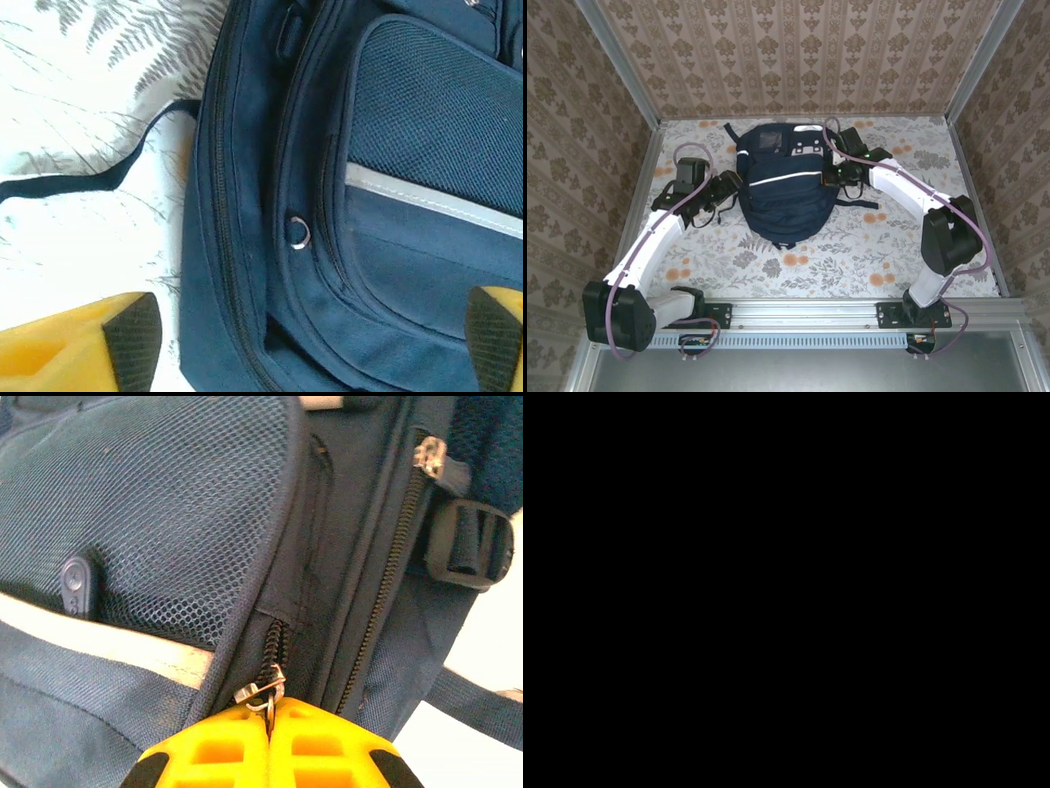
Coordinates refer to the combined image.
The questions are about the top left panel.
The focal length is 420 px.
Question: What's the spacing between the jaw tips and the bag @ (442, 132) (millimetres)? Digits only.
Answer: 134

